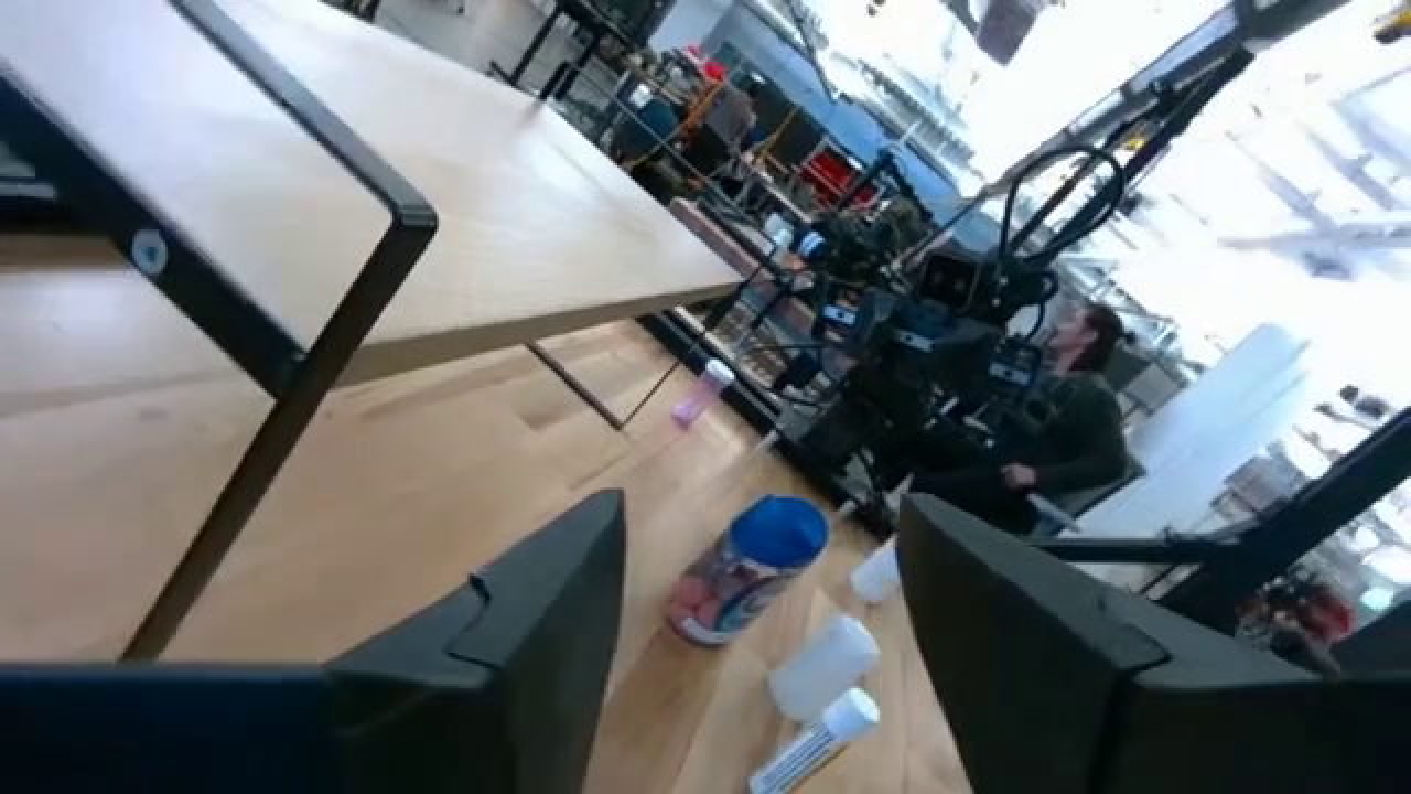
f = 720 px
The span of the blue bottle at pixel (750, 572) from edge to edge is 4.5 centimeters.
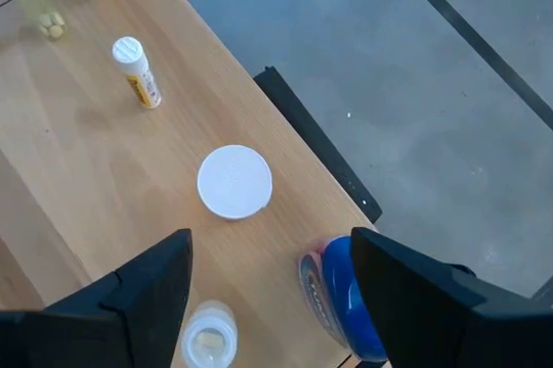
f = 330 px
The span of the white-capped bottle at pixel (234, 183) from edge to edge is 4.6 centimeters.
